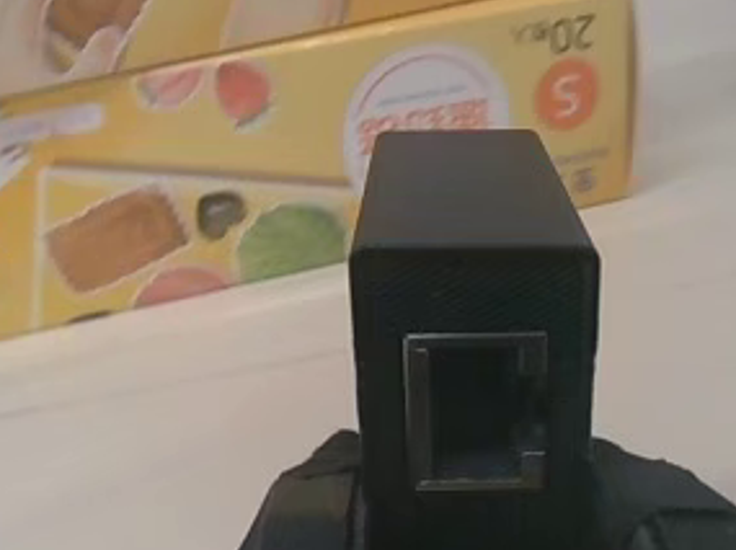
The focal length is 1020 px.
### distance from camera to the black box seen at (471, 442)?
7.9cm

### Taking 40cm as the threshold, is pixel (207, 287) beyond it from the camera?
nope

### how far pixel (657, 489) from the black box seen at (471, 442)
1.5cm

